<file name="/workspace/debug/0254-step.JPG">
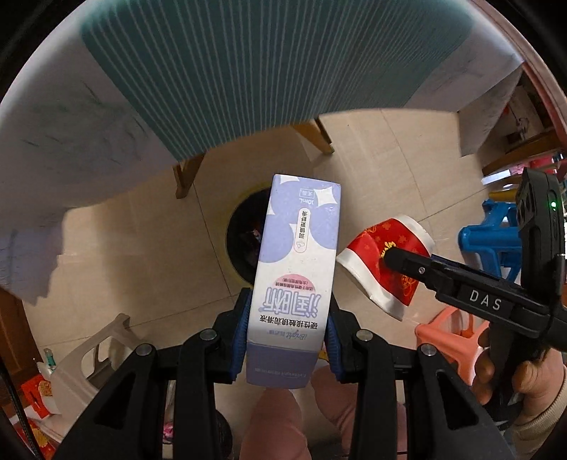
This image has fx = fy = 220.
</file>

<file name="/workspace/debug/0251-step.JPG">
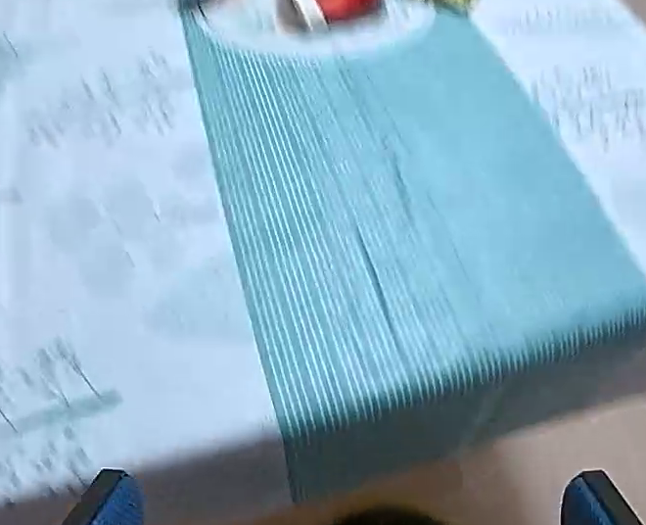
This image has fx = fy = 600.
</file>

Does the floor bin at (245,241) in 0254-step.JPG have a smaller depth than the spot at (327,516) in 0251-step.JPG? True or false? True.
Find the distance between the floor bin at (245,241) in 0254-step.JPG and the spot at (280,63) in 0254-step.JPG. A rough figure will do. Around 0.44 m.
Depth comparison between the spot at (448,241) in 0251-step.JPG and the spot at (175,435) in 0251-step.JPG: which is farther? The spot at (448,241) in 0251-step.JPG.
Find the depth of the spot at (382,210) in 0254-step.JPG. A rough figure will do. Around 0.68 m.
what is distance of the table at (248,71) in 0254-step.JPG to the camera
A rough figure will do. Around 0.09 m.
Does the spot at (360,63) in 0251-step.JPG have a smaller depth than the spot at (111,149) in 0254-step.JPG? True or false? False.
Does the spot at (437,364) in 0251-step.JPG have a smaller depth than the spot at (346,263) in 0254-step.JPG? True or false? False.
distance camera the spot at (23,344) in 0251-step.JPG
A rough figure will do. Around 0.30 m.
